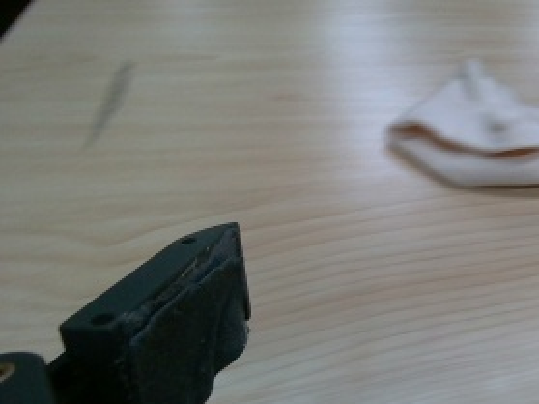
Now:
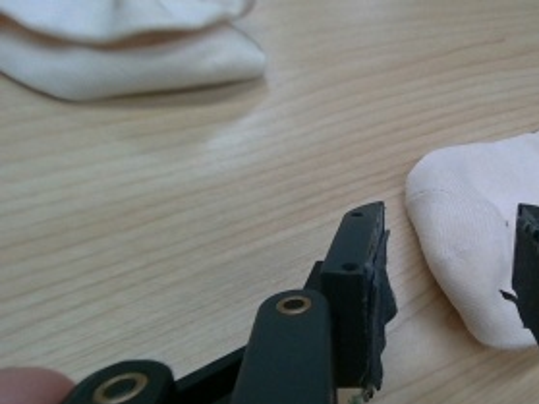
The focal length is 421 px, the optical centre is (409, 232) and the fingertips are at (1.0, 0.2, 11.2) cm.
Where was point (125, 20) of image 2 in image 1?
[506, 139]
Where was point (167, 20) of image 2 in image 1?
[532, 141]
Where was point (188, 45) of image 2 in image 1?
out of view
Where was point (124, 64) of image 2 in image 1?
[498, 166]
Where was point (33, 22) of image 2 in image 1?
[444, 135]
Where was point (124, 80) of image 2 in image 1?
[497, 176]
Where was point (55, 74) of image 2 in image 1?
[454, 169]
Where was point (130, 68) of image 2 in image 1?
[502, 169]
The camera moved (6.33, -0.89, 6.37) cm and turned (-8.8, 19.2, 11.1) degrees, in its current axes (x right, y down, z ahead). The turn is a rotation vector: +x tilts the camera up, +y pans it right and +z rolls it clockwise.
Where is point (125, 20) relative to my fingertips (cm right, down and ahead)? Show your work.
In image 1: (506, 139)
Lens distortion: small
Corrected for the turn = (506, 139) rotated by (8.8, -19.2, -11.1) degrees = (338, 66)
Shift in x = 338 - 125 = 213 px
Pixels from centre = 338 - 409 = -71 px
Depth = (focal length · move right - pixels from centre · move ahead) / shift = (421 · 6.33 - (-71) · 6.37) / 213 = (2664.93 - (-452.27)) / 213 = 3117.2 / 213 = 14.6 cm
Right of the camera ≈ -10.0 cm
Down from the camera ≈ -7.4 cm
Offset = (right, down, depth) - fingertips = (-10.0, -7.4, 14.6) - (1.0, 0.2, 11.2) = (-11.0, -7.6, 3.4) cm
Between the fingers? no
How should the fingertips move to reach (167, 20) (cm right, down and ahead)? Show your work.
In image 1: (532, 141)
Lens distortion: small
Corrected for the turn = (532, 141) rotated by (8.8, -19.2, -11.1) degrees = (364, 66)
Shift in x = 364 - 167 = 197 px
Pixels from centre = 364 - 409 = -45 px
Depth = (focal length · move right - pixels from centre · move ahead) / shift = (421 · 6.33 - (-45) · 6.37) / 197 = (2664.93 - (-286.65)) / 197 = 2951.58 / 197 = 15.0 cm
Right of the camera ≈ -8.8 cm
Down from the camera ≈ -7.6 cm
Offset = (right, down, depth) - fingertips = (-8.8, -7.6, 15.0) - (1.0, 0.2, 11.2) = (-9.8, -7.8, 3.8) cm
Between the fingers? no
